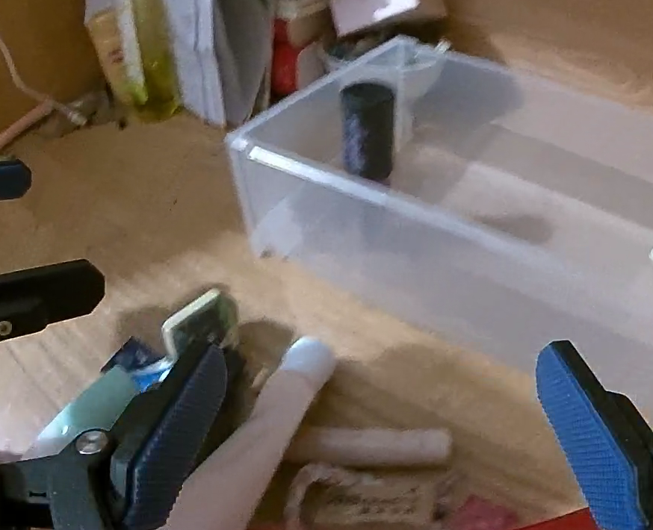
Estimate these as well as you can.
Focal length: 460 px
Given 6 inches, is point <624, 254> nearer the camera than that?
no

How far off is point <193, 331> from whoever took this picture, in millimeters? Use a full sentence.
The distance between the lens and point <193, 331> is 201 millimeters.

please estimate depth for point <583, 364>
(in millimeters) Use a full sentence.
The camera sees point <583, 364> at a depth of 94 millimeters.

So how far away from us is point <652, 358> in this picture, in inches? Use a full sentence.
Seen from the camera, point <652, 358> lies at a depth of 6 inches.

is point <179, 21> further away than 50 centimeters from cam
no

